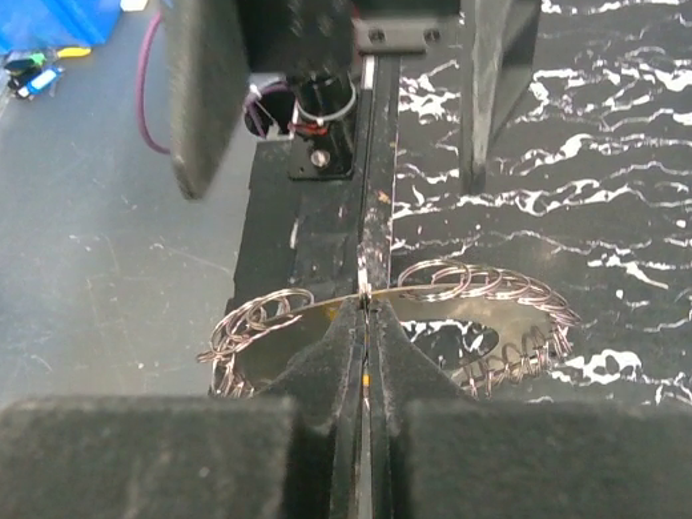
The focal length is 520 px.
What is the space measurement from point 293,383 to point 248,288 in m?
0.42

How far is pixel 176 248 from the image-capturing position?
541 mm

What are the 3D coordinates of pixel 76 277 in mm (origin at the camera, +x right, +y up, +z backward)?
(-278, -18, -551)

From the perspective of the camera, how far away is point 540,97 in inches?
20.95

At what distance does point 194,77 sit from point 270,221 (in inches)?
15.80

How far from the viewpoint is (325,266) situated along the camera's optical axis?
0.50m

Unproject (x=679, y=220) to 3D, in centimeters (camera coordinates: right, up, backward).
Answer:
(29.3, 3.4, -44.0)

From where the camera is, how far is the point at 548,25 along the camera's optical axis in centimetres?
57.6

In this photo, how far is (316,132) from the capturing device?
1.816 feet

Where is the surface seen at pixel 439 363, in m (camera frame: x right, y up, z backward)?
(0.078, -0.086, -0.431)

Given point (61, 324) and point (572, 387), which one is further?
point (61, 324)

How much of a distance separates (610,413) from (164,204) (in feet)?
1.91

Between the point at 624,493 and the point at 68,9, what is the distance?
2.704ft

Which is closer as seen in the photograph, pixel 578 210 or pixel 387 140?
pixel 578 210

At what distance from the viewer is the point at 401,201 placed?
0.51 meters

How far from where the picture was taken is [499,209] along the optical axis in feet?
1.58

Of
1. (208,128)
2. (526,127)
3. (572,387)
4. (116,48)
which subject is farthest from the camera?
(116,48)

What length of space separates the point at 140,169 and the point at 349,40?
486 mm

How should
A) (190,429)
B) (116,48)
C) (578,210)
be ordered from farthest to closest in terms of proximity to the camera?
(116,48)
(578,210)
(190,429)

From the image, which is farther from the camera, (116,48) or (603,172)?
(116,48)

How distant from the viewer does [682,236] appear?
0.43 metres

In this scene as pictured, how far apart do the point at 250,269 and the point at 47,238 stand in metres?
0.25

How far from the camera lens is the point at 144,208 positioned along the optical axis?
1.886 ft
